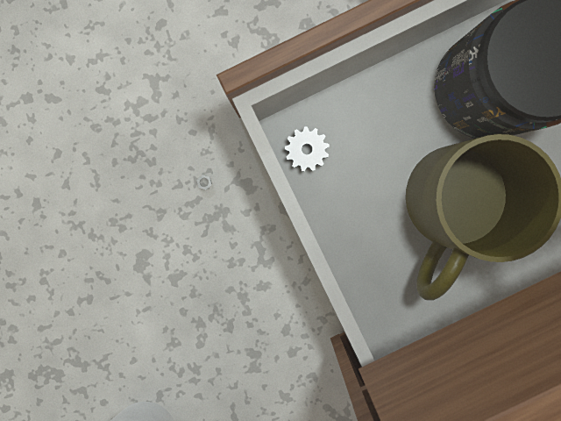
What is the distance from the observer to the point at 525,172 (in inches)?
18.29

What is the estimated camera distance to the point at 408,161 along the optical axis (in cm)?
52.2

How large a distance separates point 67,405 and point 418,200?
0.29 meters

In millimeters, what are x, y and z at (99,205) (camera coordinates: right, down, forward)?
(-131, -4, 533)

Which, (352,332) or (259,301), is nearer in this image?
(352,332)

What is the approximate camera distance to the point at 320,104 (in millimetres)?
521

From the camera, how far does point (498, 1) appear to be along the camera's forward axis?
498 millimetres

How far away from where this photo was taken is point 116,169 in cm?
53.2

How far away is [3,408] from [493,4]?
45.4 centimetres

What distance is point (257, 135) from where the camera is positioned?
0.42 metres

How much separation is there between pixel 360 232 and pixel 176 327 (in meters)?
0.15

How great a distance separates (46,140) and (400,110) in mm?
255

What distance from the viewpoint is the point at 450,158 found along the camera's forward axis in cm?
42.0

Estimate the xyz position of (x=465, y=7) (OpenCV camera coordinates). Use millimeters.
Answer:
(111, -122, 443)

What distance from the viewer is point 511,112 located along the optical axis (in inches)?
15.98

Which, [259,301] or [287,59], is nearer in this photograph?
[287,59]

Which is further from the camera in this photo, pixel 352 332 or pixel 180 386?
pixel 180 386
